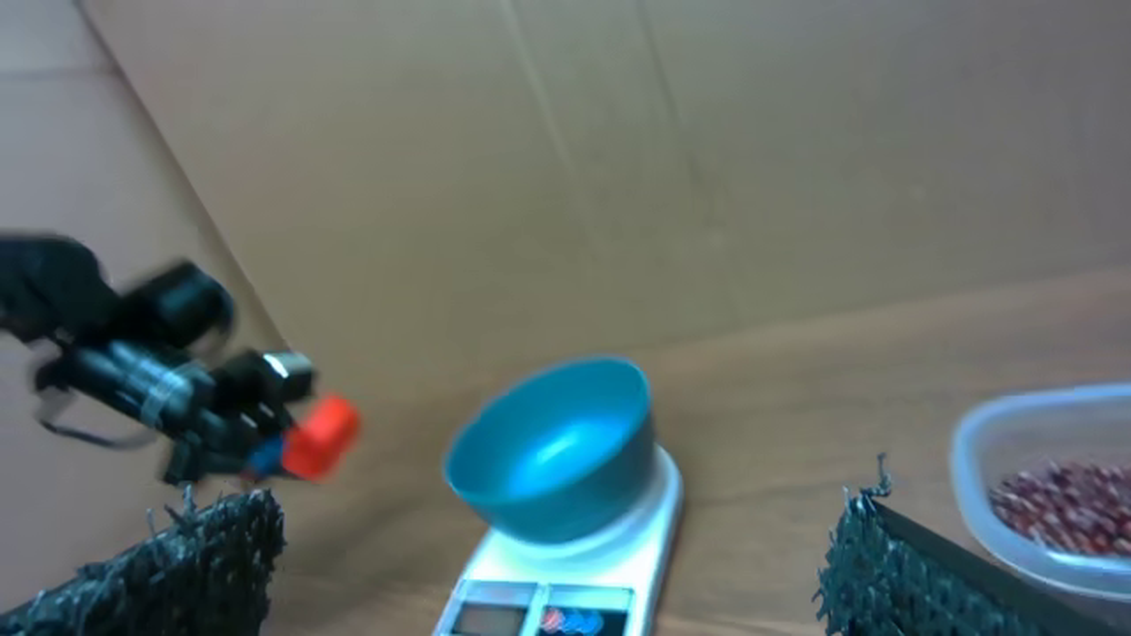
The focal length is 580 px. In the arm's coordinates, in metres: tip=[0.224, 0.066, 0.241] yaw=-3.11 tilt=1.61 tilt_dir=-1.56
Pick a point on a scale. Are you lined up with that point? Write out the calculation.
Scale: at (584, 585)
Going straight down, the gripper lands: below the image
Error right in the image ≈ -0.080 m
Error up in the image ≈ 0.217 m
Image right, in the arm's axes = (cos(yaw), sin(yaw)) = (cos(-3.11), sin(-3.11)) = (-1.000, -0.032)
Image up, in the arm's axes = (-sin(yaw), cos(yaw)) = (0.032, -1.000)
Move = error right · image right + error up · image up = -0.080 · (-1.000, -0.032) + 0.217 · (0.032, -1.000) = (0.087, -0.214) m
Goal = tip + move = (0.224, 0.066) + (0.087, -0.214) = (0.311, -0.148) m
Length of the move = √(0.087² + (-0.214)²) = 0.231 m
Lined up (within 0.02 m)? 0.231 ≥ 0.02, so no
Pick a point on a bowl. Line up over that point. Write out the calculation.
Bowl: at (548, 451)
Going straight down, the gripper lands: below the image
Error right in the image ≈ -0.100 m
Error up in the image ≈ 0.352 m
Image right, in the arm's axes = (cos(yaw), sin(yaw)) = (cos(-3.11), sin(-3.11)) = (-1.000, -0.032)
Image up, in the arm's axes = (-sin(yaw), cos(yaw)) = (0.032, -1.000)
Move = error right · image right + error up · image up = -0.100 · (-1.000, -0.032) + 0.352 · (0.032, -1.000) = (0.111, -0.349) m
Goal = tip + move = (0.224, 0.066) + (0.111, -0.349) = (0.335, -0.283) m
Length of the move = √(0.111² + (-0.349)²) = 0.366 m
Lined up before moving (within 0.02 m)? 0.366 ≥ 0.02, so no
